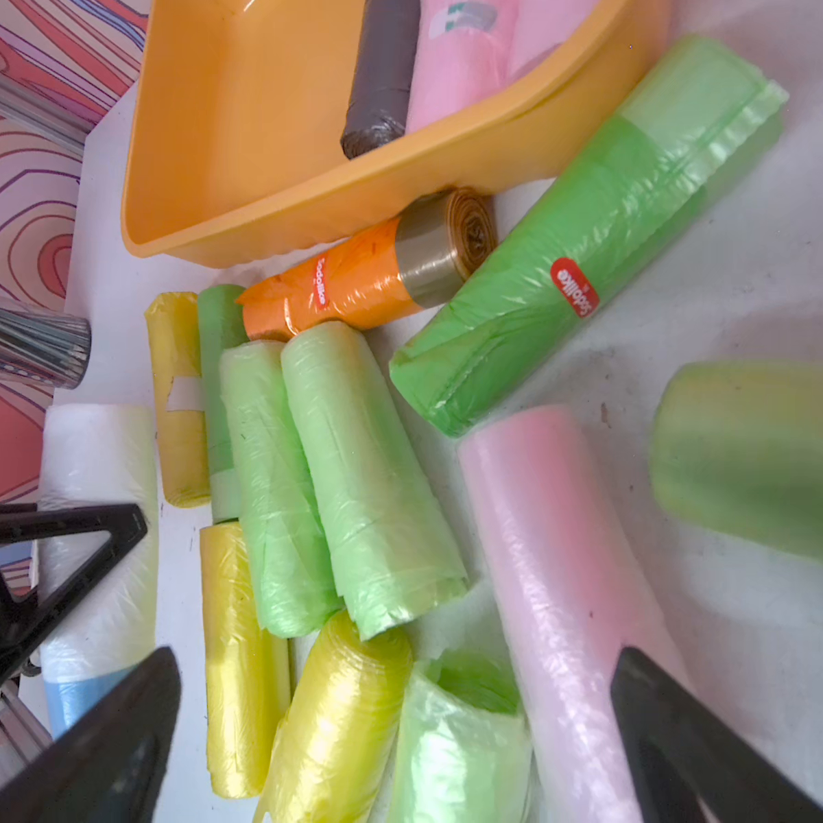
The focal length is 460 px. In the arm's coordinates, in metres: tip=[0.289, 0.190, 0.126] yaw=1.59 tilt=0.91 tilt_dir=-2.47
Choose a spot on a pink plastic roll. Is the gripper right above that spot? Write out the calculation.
Pink plastic roll: pixel (562, 571)
Going straight down, the gripper lands at: (532, 619)
Error right in the picture ~ 0.010 m
Error up in the picture ~ 0.015 m
Picture right, in the arm's axes = (cos(yaw), sin(yaw)) = (cos(1.59), sin(1.59)) = (-0.019, 1.000)
Picture up, in the arm's axes = (-sin(yaw), cos(yaw)) = (-1.000, -0.019)
Move = error right * picture right + error up * picture up = 0.010 * (-0.019, 1.000) + 0.015 * (-1.000, -0.019) = (-0.015, 0.010) m
New position = tip + move = (0.289, 0.190) + (-0.015, 0.010) = (0.274, 0.200) m
Length of the move = sqrt((-0.015)**2 + 0.010**2) = 0.018 m
Lined up (within 0.02 m)? 0.018 < 0.02, so yes
